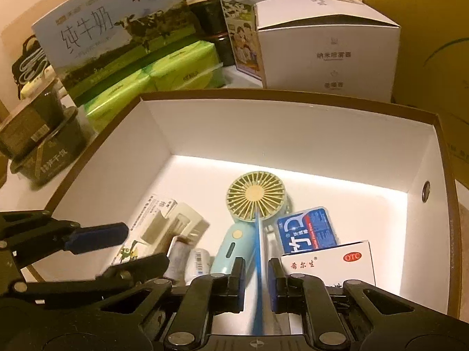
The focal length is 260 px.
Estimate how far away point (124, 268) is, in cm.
13.5
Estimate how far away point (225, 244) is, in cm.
23.9
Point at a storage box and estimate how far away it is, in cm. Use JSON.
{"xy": [319, 42], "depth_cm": 18.6}
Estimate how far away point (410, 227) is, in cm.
22.8
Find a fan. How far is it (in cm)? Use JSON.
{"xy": [261, 190], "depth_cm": 26.3}
